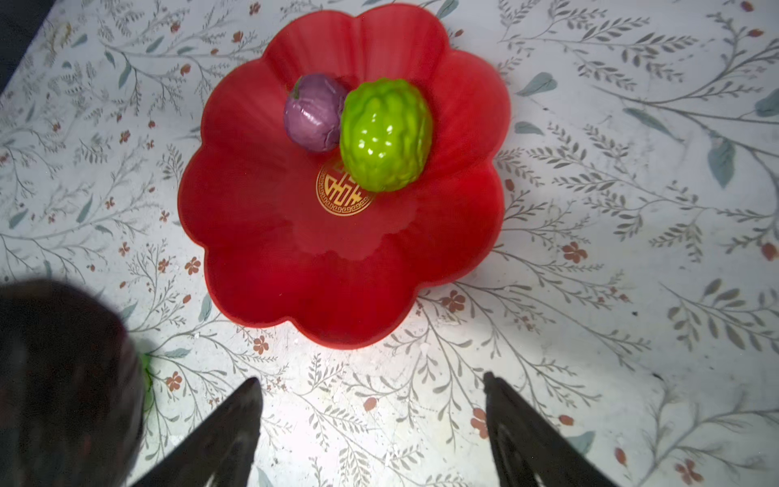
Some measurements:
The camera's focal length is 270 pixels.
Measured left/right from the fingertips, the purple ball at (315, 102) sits four centimetres left.
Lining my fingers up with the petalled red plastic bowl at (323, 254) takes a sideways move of four centimetres left.
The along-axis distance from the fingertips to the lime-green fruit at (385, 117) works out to twelve centimetres.
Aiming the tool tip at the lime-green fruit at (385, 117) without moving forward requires one centimetre right and seven centimetres up.
